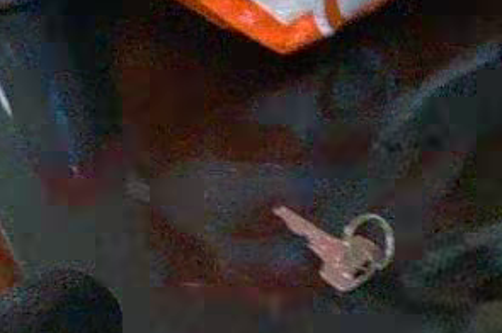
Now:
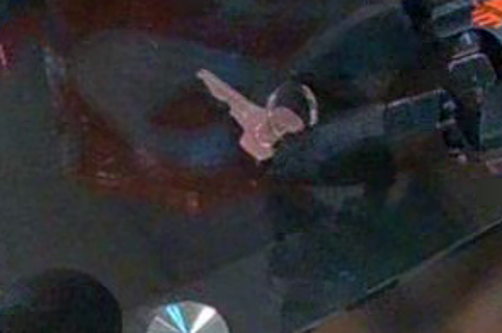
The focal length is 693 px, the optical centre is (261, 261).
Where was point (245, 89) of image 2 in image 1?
[322, 220]
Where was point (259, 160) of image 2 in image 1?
[341, 291]
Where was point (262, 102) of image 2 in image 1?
[339, 234]
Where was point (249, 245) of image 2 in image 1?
out of view
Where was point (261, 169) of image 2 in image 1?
[343, 300]
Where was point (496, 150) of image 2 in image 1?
moved
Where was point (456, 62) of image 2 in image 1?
moved
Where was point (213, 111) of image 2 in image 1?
[293, 247]
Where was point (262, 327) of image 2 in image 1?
out of view
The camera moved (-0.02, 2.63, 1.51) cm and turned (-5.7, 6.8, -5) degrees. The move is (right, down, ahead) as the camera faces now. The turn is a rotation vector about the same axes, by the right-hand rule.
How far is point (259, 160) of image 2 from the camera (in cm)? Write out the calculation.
Match in image 1: (341, 291)
Lens distortion: small
Without the rotation = (341, 291) rotated by (5.7, -6.8, 5) degrees = (259, 225)
Parallax in y = 225 - 160 = 65 px
Pixels from centre = 225 - 261 = -36 px
Depth = (focal length * move down - pixels from centre * move ahead) / parallax = (693 * 2.63 - (-36) * 1.51) / 65 = (1822.59 - (-54.36)) / 65 = 1876.95 / 65 = 28.9 cm
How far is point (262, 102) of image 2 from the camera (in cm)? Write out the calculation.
Match in image 1: (339, 234)
Lens distortion: small
Without the rotation = (339, 234) rotated by (5.7, -6.8, 5) degrees = (262, 168)
Parallax in y = 168 - 102 = 66 px
Pixels from centre = 168 - 261 = -93 px
Depth = (focal length * move down - pixels from centre * move ahead) / parallax = (693 * 2.63 - (-93) * 1.51) / 66 = (1822.59 - (-140.43)) / 66 = 1963.02 / 66 = 29.7 cm
